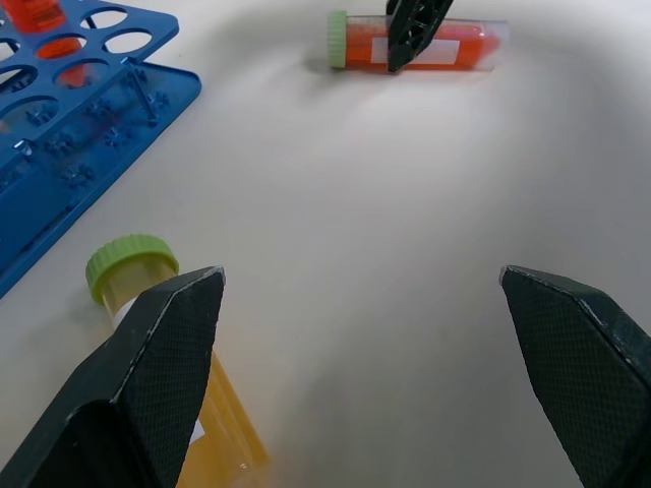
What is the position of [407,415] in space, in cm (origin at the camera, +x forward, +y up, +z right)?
(13.0, -5.5, 2.7)

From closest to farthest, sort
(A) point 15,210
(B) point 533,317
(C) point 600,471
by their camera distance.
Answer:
(C) point 600,471 → (B) point 533,317 → (A) point 15,210

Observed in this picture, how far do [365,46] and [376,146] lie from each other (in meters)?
0.085

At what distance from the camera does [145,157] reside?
22.9 centimetres

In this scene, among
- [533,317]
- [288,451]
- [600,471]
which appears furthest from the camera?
[288,451]

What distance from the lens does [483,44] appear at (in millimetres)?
249

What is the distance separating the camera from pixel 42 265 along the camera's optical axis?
7.38 inches

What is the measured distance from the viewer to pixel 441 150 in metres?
0.211

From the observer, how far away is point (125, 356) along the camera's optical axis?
6.1 centimetres

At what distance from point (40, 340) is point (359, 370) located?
130 mm

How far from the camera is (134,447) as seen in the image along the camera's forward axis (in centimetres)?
5.9

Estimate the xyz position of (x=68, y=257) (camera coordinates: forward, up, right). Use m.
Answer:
(0.189, -0.006, -0.120)

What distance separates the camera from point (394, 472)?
0.121m

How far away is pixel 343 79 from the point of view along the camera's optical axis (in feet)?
0.837

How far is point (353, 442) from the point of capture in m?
0.128

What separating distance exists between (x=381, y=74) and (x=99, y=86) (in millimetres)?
161

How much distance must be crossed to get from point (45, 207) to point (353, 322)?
0.499ft

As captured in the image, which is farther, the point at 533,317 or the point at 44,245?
the point at 44,245

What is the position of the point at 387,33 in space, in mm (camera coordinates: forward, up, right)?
(250, 132, 39)

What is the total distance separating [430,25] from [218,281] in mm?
210

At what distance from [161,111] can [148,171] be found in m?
0.046

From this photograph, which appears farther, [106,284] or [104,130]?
[104,130]

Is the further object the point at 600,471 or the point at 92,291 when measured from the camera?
the point at 92,291
